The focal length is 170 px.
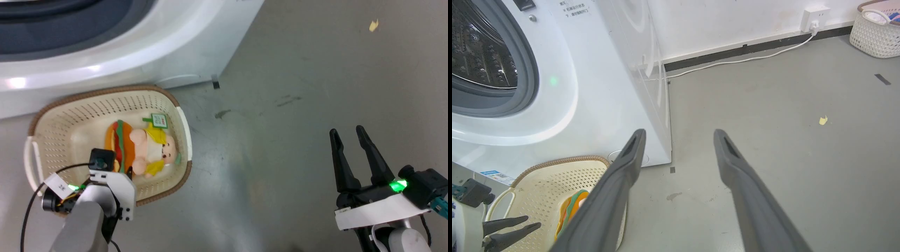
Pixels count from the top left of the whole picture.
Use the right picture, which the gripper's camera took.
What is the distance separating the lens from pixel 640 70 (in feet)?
1.168

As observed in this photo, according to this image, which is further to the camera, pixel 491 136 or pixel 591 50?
pixel 491 136

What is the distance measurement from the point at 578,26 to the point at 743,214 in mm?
272

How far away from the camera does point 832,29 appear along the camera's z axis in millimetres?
766

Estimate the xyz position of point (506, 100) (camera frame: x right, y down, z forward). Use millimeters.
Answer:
(-374, -54, 370)

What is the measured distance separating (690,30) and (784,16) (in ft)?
1.326

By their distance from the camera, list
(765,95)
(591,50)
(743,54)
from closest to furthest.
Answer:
(591,50), (765,95), (743,54)

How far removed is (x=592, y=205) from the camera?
0.207ft

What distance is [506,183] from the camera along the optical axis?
0.582 meters

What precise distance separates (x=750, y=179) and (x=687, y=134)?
543 mm

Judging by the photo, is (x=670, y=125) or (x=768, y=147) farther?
(x=670, y=125)

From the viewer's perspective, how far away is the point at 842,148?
477 mm

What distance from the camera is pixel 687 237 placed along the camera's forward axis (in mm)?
424

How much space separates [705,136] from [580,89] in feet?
1.380

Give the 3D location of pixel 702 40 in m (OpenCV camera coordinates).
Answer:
(0.129, -0.382, 0.777)

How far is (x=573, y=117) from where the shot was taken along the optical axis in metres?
0.347

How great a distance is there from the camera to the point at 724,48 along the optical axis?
0.799m
